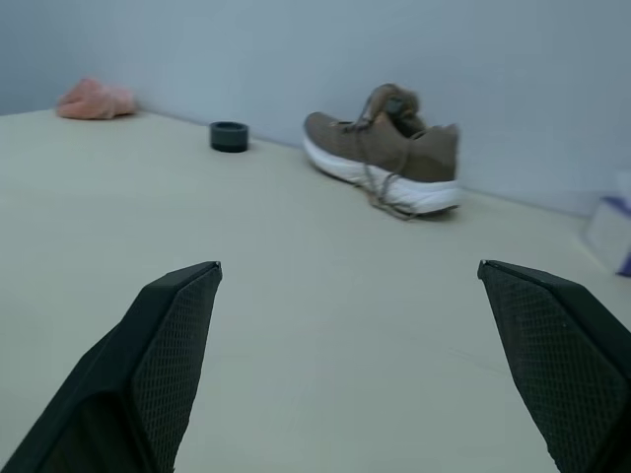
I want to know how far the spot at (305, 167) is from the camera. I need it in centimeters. Maybe 60.3 cm.
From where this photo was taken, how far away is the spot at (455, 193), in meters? About 0.482 m from the camera.
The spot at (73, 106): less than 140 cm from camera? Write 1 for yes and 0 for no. 1
